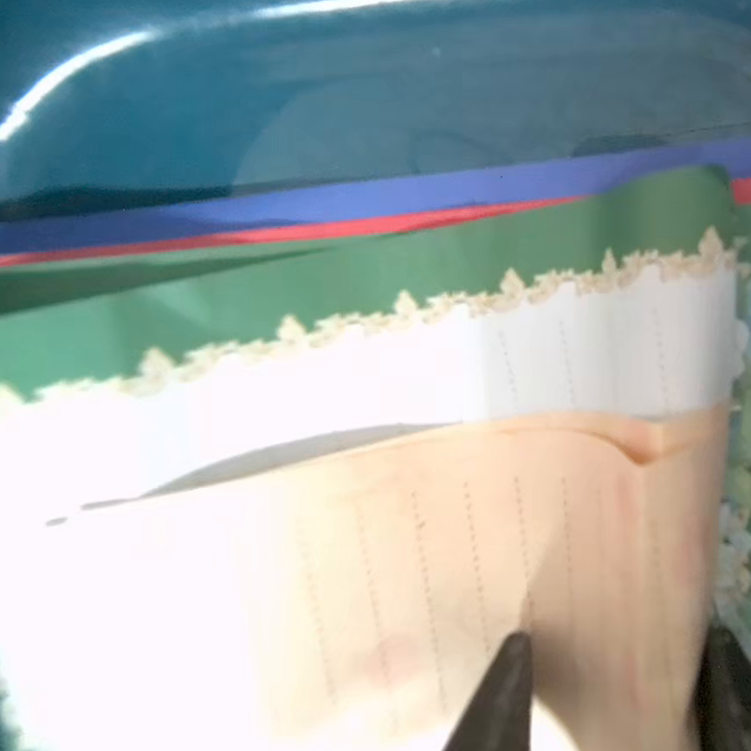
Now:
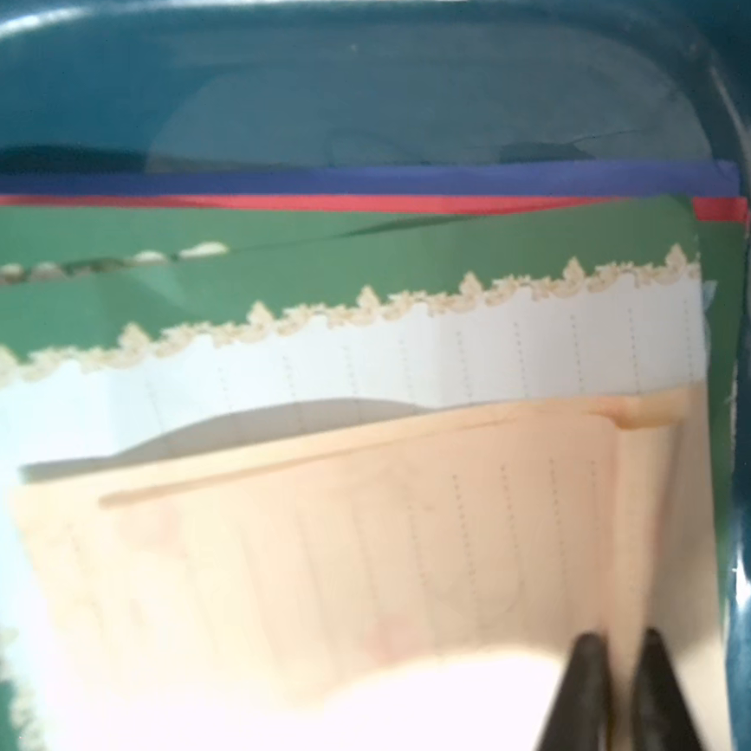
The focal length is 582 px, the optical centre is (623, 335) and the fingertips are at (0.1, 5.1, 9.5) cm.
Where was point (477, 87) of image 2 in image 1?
[571, 86]
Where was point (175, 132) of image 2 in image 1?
[259, 153]
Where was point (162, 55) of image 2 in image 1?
[246, 72]
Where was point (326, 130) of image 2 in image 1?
[410, 141]
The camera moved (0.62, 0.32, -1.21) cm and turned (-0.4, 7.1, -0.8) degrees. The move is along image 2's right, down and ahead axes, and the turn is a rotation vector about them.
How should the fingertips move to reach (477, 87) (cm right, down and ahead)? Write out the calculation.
Match in image 1: (571, 86)
Lens distortion: small
Corrected for the turn = (571, 86) rotated by (0.4, -7.1, 0.8) degrees = (500, 75)
Parallax in x = 500 - 477 = 23 px
Pixels from centre = 500 - 623 = -123 px
Depth = (focal length * move right - pixels from centre * move ahead) / parallax = (582 * 0.62 - (-123) * (-1.21)) / 23 = (360.84 - 148.83) / 23 = 212.01 / 23 = 9.2 cm
Right of the camera ≈ -2.3 cm
Down from the camera ≈ -3.7 cm
Offset = (right, down, depth) - fingertips = (-2.3, -3.7, 9.2) - (0.1, 5.1, 9.5) = (-2.4, -8.8, -0.3) cm
Between the fingers? no
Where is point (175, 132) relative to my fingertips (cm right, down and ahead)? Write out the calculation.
Match in image 1: (259, 153)
Lens distortion: small
Corrected for the turn = (259, 153) rotated by (0.4, -7.1, 0.8) degrees = (152, 125)
Parallax in x = 152 - 175 = -23 px
Pixels from centre = 152 - 623 = -471 px
Depth = (focal length * move right - pixels from centre * move ahead) / parallax = (582 * 0.62 - (-471) * (-1.21)) / (-23) = (360.84 - 569.91) / (-23) = -209.07 / (-23) = 9.1 cm
Right of the camera ≈ -7.0 cm
Down from the camera ≈ -3.0 cm
Offset = (right, down, depth) - fingertips = (-7.0, -3.0, 9.1) - (0.1, 5.1, 9.5) = (-7.1, -8.1, -0.4) cm
Between the fingers? no
